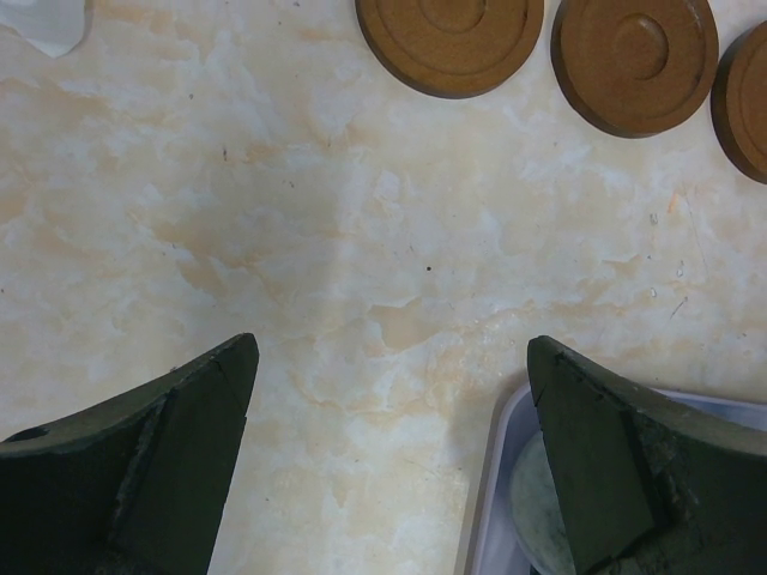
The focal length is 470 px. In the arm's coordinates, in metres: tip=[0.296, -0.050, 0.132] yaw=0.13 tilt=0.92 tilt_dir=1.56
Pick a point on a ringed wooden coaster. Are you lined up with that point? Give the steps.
Ringed wooden coaster: pixel (738, 96)
Going straight down, the gripper lands at: (356, 329)
Error right in the picture: about 0.244 m
Error up in the picture: about 0.148 m
Picture right, in the arm's axes = (cos(yaw), sin(yaw)) = (cos(0.13), sin(0.13)) = (0.992, 0.130)
Picture up, in the arm's axes = (-sin(yaw), cos(yaw)) = (-0.130, 0.992)
Move = error right * picture right + error up * picture up = 0.244 * (0.992, 0.130) + 0.148 * (-0.130, 0.992) = (0.223, 0.179) m
Target = tip + move = (0.296, -0.050) + (0.223, 0.179) = (0.519, 0.129) m
Distance to move = sqrt(0.223^2 + 0.179^2) = 0.286 m
Lined up (within 0.02 m)? 0.286 >= 0.02, so no
